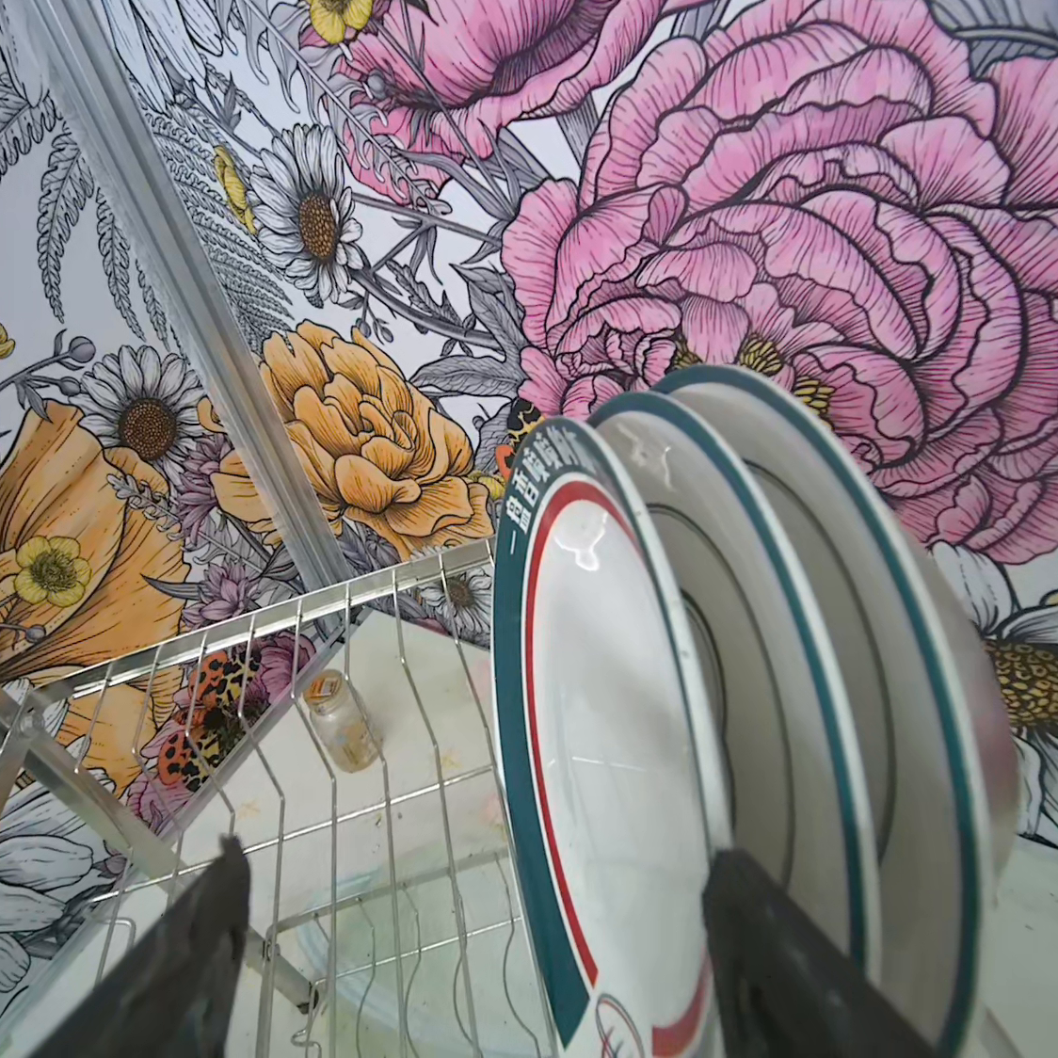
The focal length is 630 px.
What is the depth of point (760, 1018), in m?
0.080
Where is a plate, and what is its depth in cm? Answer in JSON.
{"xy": [574, 707], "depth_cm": 21.0}
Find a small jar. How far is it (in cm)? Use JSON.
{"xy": [348, 738], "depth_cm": 56.8}
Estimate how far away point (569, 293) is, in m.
0.400
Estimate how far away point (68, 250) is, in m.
0.496
